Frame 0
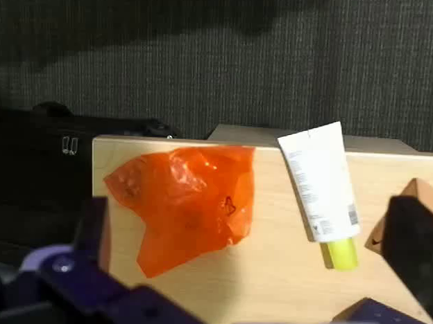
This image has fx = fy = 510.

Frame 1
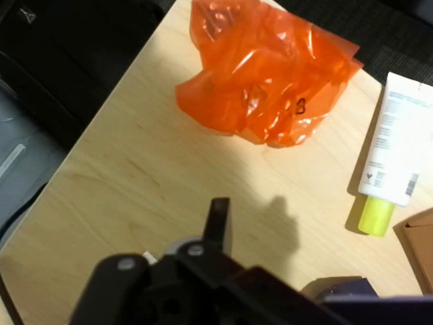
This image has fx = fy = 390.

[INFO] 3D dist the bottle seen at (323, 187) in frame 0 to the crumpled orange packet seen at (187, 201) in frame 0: 11.9 centimetres.
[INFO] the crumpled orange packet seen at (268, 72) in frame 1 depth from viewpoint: 28.5 centimetres.
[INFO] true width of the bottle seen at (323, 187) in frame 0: 4.5 centimetres.
